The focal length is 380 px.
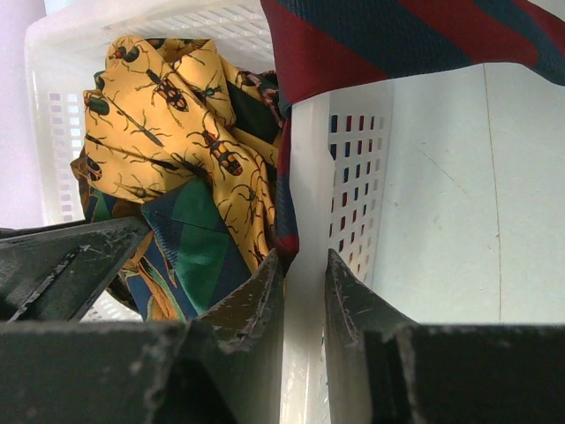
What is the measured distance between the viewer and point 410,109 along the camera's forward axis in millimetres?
196

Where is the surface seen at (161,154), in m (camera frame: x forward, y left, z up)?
(0.204, 0.063, 0.030)

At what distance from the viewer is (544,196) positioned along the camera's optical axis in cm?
15.7

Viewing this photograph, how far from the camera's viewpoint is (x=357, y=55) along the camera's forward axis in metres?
0.112

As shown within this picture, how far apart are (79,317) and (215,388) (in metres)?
0.191

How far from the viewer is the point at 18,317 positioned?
0.638ft

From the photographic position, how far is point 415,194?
0.662 feet

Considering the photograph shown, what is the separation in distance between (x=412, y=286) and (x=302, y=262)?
4.36 inches

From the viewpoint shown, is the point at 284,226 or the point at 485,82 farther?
the point at 485,82

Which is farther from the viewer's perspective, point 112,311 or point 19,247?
point 112,311

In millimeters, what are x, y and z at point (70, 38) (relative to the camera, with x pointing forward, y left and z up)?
(250, 136, 111)

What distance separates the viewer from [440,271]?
0.648ft

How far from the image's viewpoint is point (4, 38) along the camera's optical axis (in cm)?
63.8

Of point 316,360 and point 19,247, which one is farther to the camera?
point 19,247

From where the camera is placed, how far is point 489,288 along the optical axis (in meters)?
0.179

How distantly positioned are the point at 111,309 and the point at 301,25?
0.314 m

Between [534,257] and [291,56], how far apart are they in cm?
13.8

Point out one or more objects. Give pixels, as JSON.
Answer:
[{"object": "maroon tie", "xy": [404, 36]}]
